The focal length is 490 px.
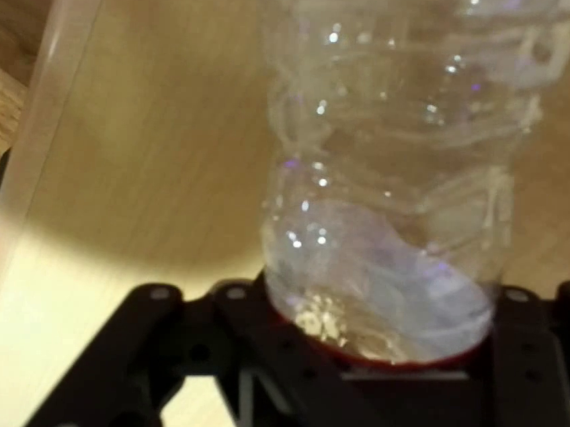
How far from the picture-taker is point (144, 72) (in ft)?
0.655

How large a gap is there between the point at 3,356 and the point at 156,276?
18.5cm

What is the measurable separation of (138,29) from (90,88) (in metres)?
0.038

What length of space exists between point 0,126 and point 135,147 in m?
1.223

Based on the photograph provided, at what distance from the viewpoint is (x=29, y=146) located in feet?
0.773

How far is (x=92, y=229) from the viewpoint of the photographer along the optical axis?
0.258m

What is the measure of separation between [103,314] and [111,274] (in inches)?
1.52

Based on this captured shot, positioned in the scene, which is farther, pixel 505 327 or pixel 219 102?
pixel 219 102

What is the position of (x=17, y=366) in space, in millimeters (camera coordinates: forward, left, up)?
(361, 204, -117)

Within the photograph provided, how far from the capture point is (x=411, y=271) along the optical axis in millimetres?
128

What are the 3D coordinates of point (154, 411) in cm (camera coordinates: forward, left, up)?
(8.4, 2.3, -3.5)

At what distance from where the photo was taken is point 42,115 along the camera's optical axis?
8.80 inches

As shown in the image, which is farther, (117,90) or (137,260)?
(137,260)

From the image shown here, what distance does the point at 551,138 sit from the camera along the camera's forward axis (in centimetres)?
17.6

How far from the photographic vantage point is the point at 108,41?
0.196 metres

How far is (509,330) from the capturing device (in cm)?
10.7

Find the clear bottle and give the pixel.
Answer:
(393, 148)

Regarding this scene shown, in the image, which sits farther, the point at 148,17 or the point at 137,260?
the point at 137,260

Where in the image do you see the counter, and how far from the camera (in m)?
[151, 148], 0.219 m
